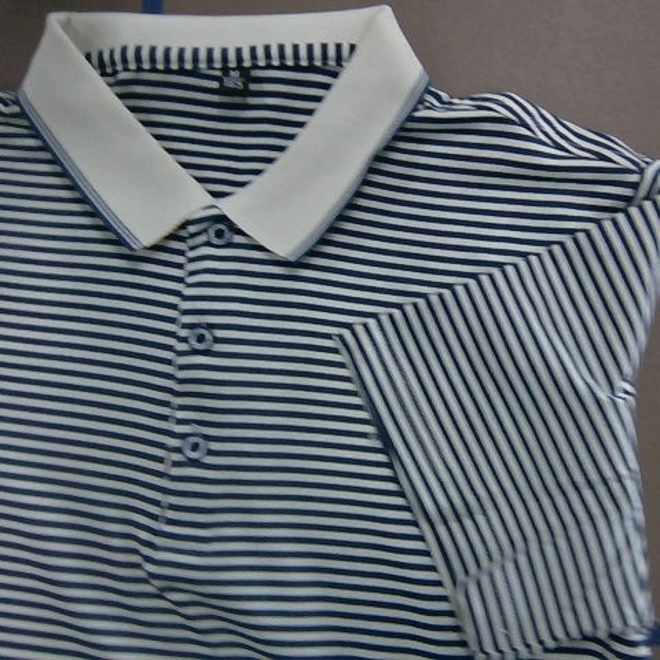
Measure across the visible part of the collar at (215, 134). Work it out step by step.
True size: about 16.4 cm
Endpoints: (45, 138), (393, 131)
Size in the image = sqrt((393 - 45)^2 + (138 - 131)^2) = 348 px
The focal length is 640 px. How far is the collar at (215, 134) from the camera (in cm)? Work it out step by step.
Depth = focal length * true size / size in the image = 640 * 16.4 / 348 = 30.2 cm
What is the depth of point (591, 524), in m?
0.277
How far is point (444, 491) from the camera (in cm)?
28.5
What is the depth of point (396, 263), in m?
0.300
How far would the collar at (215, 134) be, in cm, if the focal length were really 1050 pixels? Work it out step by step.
Depth = focal length * true size / size in the image = 1050 * 16.4 / 348 = 49.5 cm
